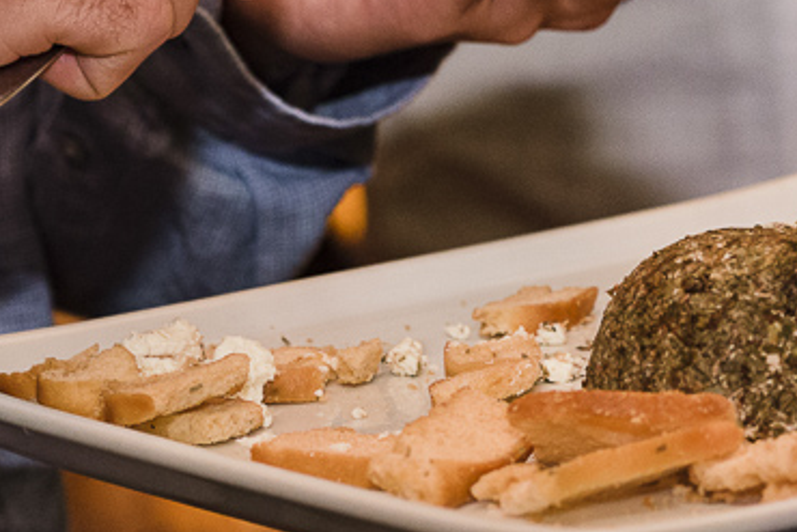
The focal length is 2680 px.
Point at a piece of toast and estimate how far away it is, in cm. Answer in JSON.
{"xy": [614, 468], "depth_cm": 67.7}
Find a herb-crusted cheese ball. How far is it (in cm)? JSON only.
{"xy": [774, 319], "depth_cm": 76.2}
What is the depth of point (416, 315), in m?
0.883
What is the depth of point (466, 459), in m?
0.710
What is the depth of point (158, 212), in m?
1.045
